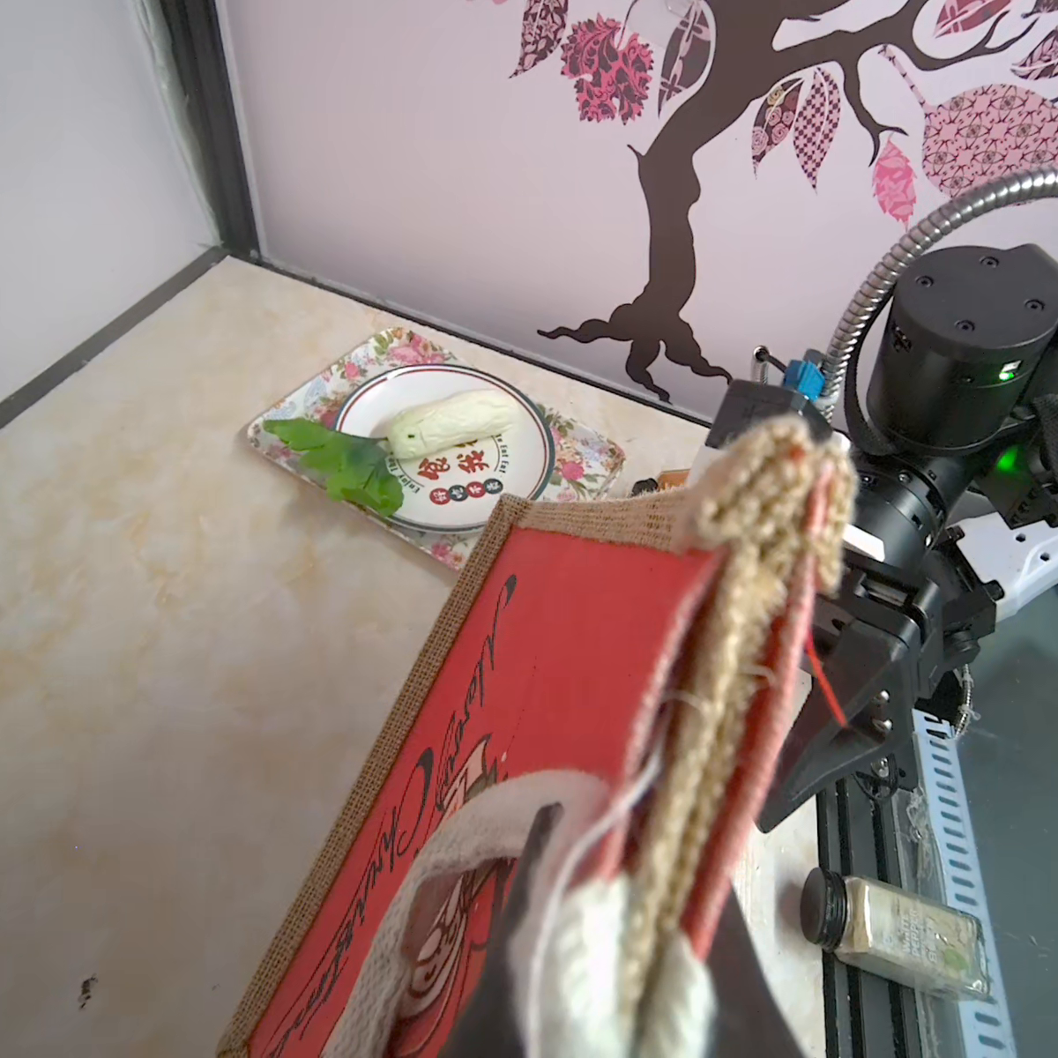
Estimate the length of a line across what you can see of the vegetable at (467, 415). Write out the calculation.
Actual span: about 12.3 cm
Edge pixels: (387, 441), (514, 400)
Span in the image = sqrt((514 - 387)^2 + (441 - 400)^2) = 133 px
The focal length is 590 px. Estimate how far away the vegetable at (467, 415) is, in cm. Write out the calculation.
Distance = focal length * actual span / span in the image = 590 * 12.3 / 133 = 54.6 cm
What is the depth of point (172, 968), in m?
0.314
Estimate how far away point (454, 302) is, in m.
0.744
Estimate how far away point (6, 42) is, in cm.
45.7
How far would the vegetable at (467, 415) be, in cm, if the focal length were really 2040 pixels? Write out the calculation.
Distance = focal length * actual span / span in the image = 2040 * 12.3 / 133 = 188.7 cm
